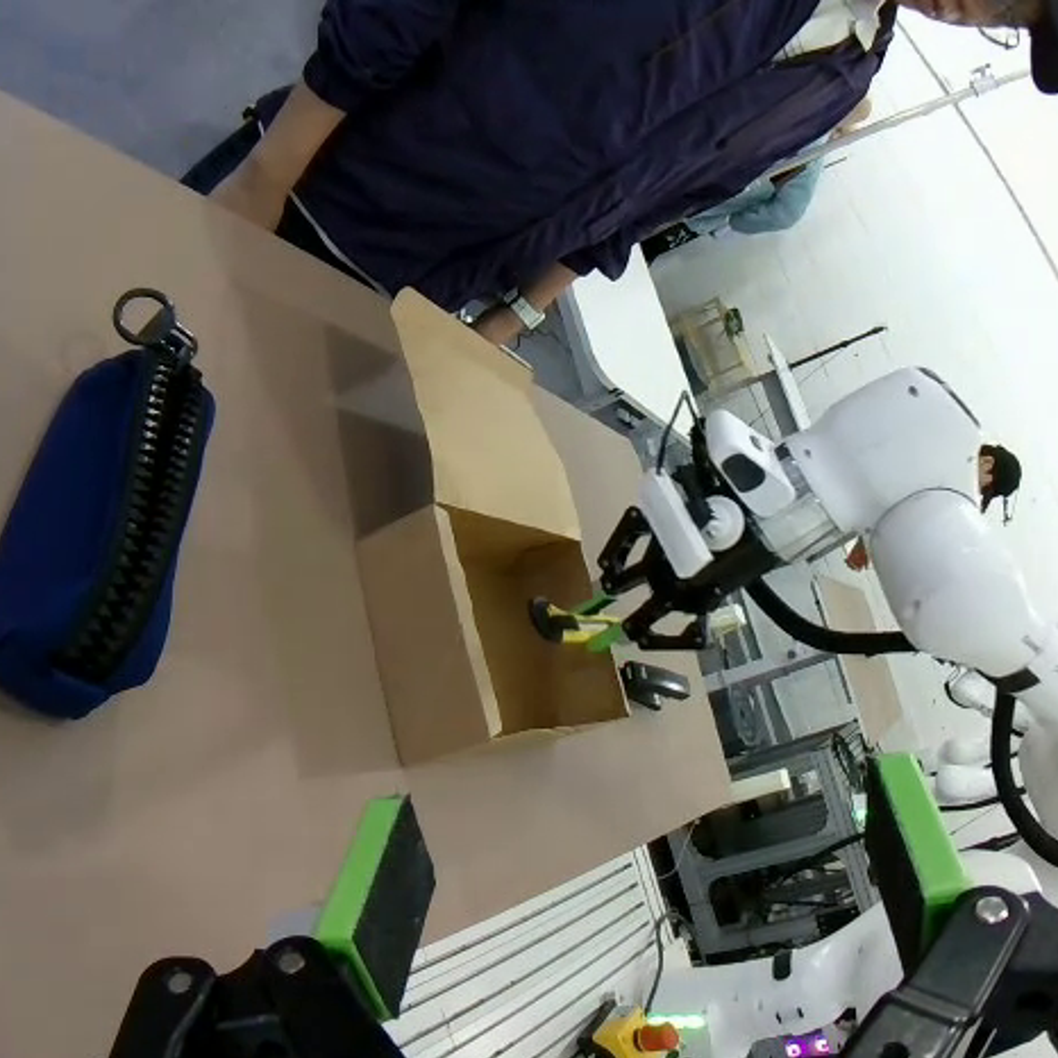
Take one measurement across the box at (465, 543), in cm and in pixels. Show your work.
Real size ≈ 40.6 cm
Edges: (403, 293), (513, 734)
Size in pixels = √((513 - 403)² + (734 - 293)²) = 455 px
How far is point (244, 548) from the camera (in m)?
0.520
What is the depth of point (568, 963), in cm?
89.9
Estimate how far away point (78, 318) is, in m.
0.430
